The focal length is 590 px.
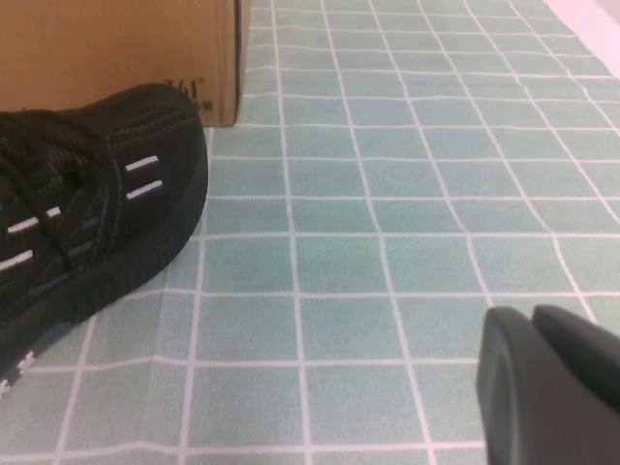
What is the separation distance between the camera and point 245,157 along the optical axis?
34.7cm

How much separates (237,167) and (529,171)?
0.173m

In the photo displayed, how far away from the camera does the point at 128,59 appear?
320 mm

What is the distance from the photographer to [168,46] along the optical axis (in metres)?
0.321

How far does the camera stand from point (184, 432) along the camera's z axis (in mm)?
212

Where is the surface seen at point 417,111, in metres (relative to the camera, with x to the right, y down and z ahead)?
(0.074, -0.090, 0.399)

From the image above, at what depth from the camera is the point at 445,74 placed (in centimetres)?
44.5

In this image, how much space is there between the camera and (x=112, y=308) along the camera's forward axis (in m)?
0.253

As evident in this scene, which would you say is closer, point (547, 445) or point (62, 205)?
point (547, 445)

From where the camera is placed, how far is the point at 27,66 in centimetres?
31.7

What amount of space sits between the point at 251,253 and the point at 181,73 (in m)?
0.115

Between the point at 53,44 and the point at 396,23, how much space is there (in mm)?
306

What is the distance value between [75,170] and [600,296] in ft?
0.776

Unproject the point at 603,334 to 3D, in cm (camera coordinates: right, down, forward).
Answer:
(5.0, 1.5, 10.0)

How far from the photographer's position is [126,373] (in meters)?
0.230

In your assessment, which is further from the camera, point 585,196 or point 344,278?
point 585,196

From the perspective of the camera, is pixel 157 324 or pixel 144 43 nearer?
pixel 157 324

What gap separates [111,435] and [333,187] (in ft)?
0.581

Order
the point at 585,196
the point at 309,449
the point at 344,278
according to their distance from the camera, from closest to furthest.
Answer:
1. the point at 309,449
2. the point at 344,278
3. the point at 585,196

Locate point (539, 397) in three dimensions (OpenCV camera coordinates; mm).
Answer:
(30, 20, 78)

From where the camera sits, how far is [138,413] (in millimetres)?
217

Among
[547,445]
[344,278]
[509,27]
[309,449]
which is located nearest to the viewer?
[547,445]

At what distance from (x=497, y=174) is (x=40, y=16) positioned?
0.262 metres
